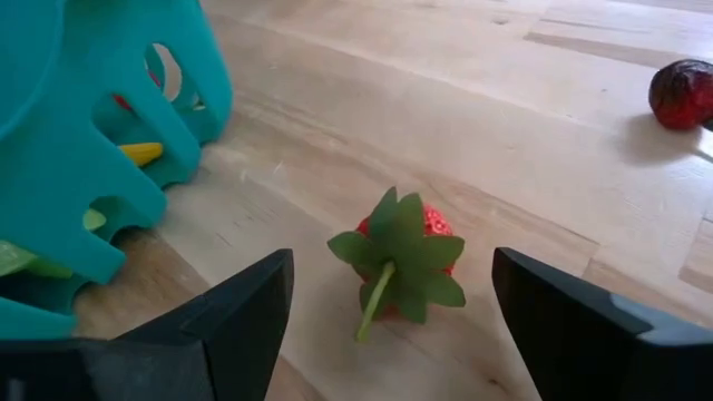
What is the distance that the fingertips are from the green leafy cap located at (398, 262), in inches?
0.5 inches.
